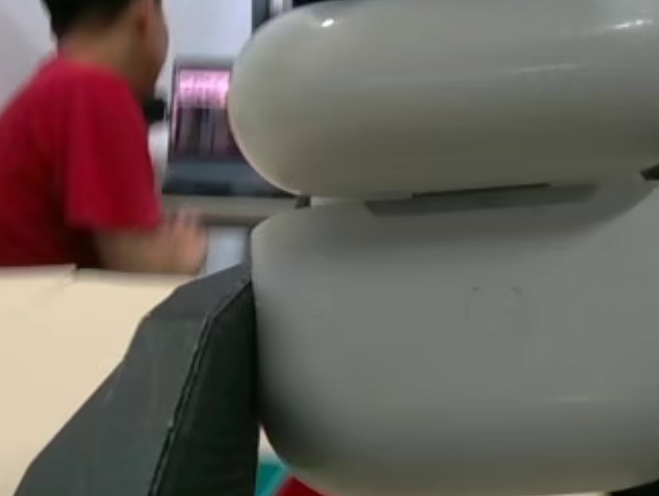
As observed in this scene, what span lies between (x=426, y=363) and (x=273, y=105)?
31 mm

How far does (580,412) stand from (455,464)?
1.4cm

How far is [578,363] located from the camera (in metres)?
0.082

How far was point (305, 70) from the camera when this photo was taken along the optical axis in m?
0.080

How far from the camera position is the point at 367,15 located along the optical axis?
0.081 m

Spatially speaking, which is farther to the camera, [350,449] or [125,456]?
[350,449]

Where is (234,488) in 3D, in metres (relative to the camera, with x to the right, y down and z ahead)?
(-0.009, 0.023, 0.079)

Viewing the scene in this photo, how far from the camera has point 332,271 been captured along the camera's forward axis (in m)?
0.089

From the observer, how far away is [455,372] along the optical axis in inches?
3.30

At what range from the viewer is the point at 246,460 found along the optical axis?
0.084 metres

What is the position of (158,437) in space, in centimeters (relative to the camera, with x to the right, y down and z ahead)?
(-1.4, 1.5, 6.5)

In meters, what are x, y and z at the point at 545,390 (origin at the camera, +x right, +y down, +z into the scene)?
(0.022, 0.015, 0.082)

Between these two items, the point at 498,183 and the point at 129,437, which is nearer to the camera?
the point at 129,437

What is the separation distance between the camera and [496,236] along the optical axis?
3.42 inches

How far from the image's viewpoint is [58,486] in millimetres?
64

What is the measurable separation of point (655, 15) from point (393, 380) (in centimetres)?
4.6

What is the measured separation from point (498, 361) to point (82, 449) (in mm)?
41

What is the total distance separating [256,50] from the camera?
8.4 centimetres

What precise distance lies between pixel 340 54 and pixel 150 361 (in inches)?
1.37
